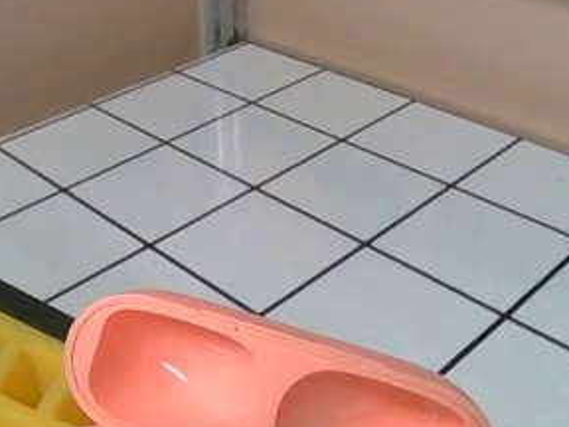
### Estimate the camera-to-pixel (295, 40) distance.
82.9 cm

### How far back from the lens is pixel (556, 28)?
64.1 cm

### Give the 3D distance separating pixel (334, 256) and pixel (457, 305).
8.2 cm

